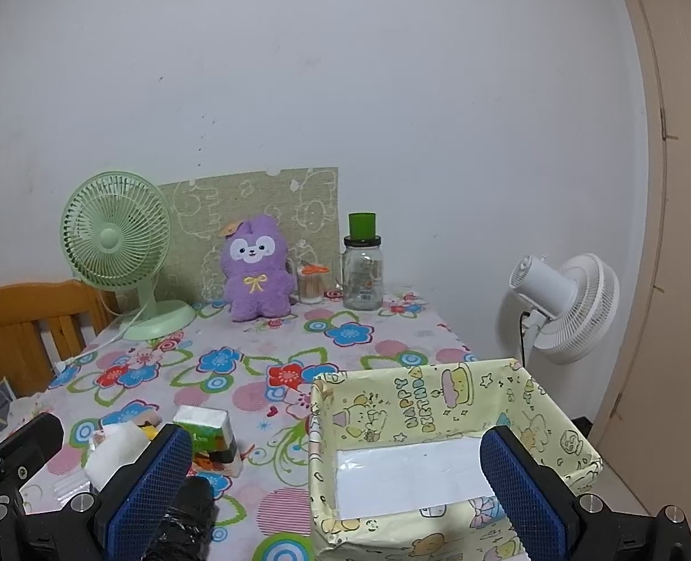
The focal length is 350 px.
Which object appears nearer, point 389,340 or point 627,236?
point 389,340

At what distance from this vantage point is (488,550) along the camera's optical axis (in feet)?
0.561

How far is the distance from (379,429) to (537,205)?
81.5 centimetres

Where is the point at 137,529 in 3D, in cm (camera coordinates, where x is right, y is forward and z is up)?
(-5.1, 5.7, -5.8)

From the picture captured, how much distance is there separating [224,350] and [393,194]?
50.6 centimetres

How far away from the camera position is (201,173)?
70.8 cm

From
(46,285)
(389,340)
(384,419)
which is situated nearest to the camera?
(384,419)

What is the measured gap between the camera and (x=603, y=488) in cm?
88.9

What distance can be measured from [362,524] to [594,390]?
1398 millimetres

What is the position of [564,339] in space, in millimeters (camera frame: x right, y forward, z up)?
(503, 679, -119)

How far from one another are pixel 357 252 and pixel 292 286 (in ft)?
0.491

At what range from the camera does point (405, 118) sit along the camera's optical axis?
74.1 cm

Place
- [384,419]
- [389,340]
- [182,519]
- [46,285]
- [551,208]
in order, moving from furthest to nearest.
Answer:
1. [551,208]
2. [46,285]
3. [389,340]
4. [384,419]
5. [182,519]

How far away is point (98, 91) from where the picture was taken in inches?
23.30

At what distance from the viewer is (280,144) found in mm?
720

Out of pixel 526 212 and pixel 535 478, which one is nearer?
pixel 535 478

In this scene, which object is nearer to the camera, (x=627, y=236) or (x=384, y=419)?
(x=384, y=419)

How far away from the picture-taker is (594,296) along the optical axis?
63.4 cm

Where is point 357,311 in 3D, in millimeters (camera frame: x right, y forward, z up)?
(24, 698, -61)

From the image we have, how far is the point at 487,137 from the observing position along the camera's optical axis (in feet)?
2.545

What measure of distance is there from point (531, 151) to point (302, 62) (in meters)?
0.616

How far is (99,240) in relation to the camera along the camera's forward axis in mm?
484

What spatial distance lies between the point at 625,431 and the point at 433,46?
56.90 inches
